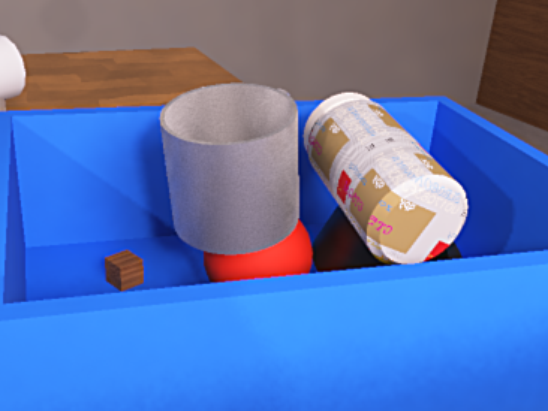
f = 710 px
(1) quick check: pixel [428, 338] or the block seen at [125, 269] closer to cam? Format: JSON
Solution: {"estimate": "pixel [428, 338]"}
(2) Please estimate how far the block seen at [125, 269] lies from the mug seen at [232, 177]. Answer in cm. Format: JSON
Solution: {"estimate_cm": 15.6}
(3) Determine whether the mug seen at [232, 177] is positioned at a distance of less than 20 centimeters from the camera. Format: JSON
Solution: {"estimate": false}
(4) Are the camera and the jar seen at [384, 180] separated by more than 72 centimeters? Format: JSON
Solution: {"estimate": false}
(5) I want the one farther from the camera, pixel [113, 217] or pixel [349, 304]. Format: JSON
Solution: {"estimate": "pixel [113, 217]"}
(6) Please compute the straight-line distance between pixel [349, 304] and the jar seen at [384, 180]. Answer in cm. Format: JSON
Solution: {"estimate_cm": 10.2}
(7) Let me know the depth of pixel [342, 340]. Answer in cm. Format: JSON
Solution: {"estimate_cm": 36.8}
